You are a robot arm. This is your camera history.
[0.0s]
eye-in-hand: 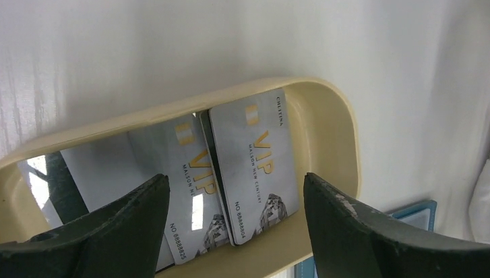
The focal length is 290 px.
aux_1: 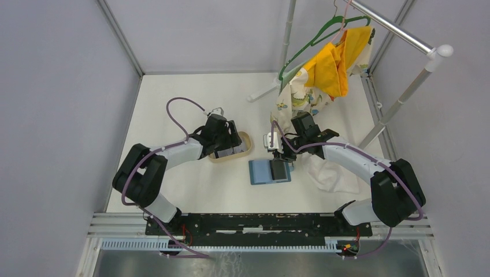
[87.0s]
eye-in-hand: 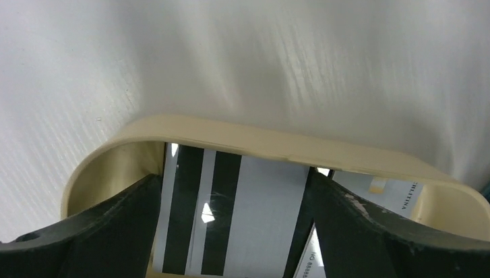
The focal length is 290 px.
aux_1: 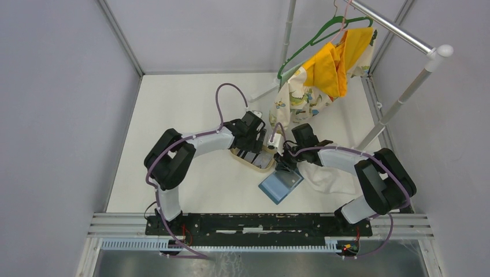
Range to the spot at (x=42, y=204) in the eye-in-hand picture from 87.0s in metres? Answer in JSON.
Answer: {"result_m": 0.15}
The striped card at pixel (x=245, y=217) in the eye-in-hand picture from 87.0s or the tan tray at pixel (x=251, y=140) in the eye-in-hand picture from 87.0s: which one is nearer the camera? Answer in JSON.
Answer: {"result": "tan tray"}
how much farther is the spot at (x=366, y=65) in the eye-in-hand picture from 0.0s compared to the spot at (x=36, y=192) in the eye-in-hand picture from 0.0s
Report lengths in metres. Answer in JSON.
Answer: {"result_m": 0.09}
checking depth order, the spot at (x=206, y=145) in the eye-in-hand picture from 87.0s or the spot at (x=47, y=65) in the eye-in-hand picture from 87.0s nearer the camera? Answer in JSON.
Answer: {"result": "spot at (x=206, y=145) in the eye-in-hand picture from 87.0s"}
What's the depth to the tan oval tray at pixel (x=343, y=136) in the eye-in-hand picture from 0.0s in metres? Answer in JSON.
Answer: {"result_m": 0.17}
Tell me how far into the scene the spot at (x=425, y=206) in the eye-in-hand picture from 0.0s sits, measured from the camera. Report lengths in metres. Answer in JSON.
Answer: {"result_m": 0.27}
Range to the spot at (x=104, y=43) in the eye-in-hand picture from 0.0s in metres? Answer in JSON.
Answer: {"result_m": 0.14}
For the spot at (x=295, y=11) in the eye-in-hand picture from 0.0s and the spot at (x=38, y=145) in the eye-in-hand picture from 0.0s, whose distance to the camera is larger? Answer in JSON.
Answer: {"result": "spot at (x=295, y=11) in the eye-in-hand picture from 0.0s"}
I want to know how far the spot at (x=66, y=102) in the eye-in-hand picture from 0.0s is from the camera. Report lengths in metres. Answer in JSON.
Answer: {"result_m": 0.14}
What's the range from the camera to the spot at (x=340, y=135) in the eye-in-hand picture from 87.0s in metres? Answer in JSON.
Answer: {"result_m": 0.15}
